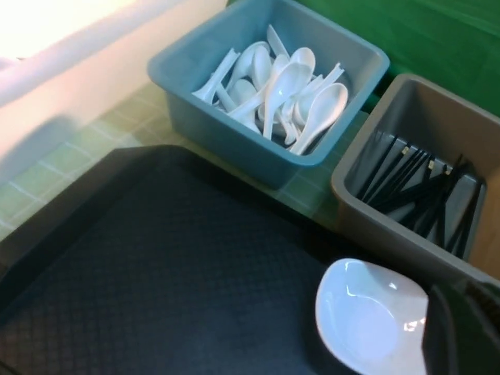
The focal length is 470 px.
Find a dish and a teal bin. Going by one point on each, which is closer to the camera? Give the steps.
Dish: pixel (371, 308), depth ~ 49.0 cm
Teal bin: pixel (180, 68), depth ~ 57.9 cm
Depths: 49.0 < 57.9
Answer: dish
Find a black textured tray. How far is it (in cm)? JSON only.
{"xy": [153, 279], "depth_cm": 47.5}
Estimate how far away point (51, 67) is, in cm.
44.0
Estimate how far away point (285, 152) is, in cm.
50.5
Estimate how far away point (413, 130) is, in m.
0.700
